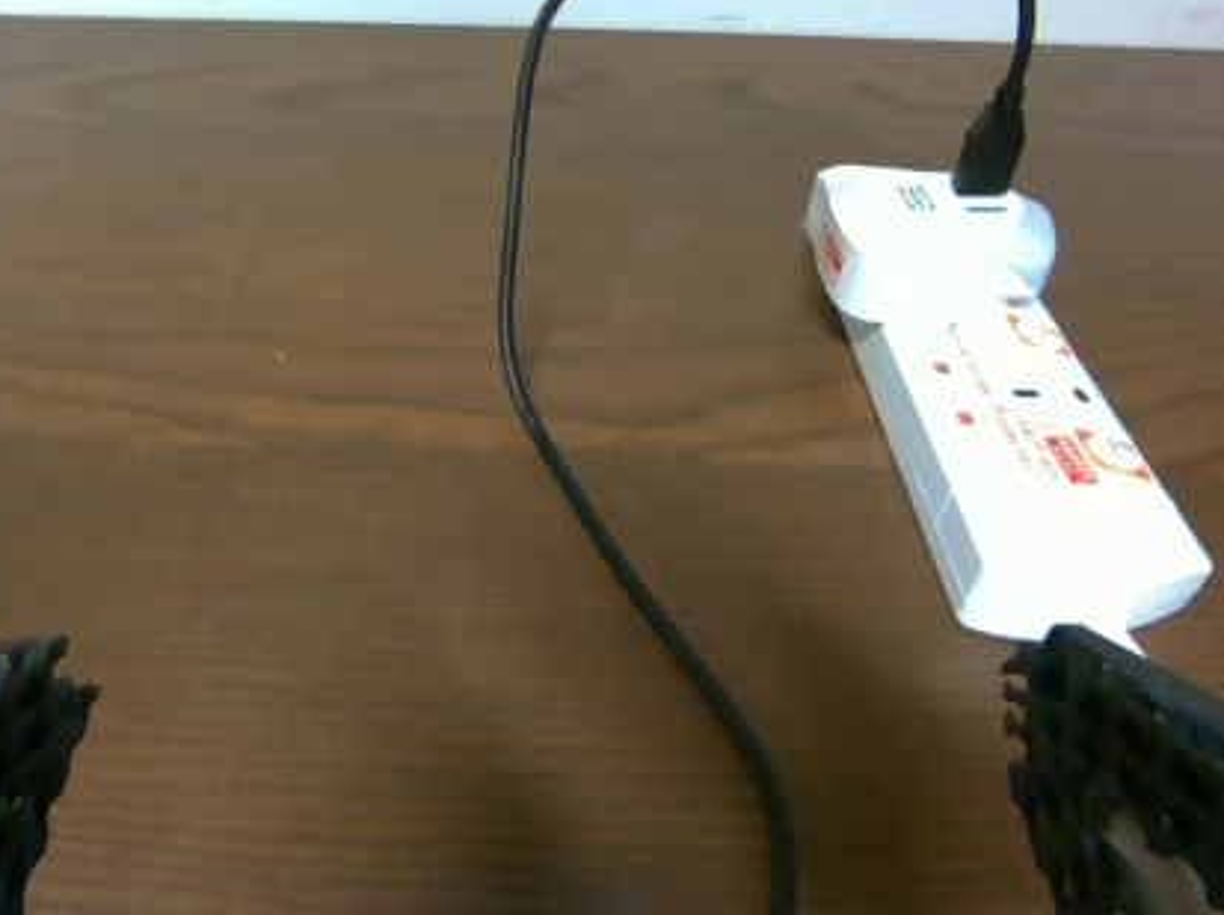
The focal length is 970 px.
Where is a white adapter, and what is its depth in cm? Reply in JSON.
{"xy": [1062, 546], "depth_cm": 23.5}
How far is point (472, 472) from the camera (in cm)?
29.1
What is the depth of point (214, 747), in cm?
22.4
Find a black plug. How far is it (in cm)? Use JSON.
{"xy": [997, 131], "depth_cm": 29.7}
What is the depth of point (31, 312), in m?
0.352
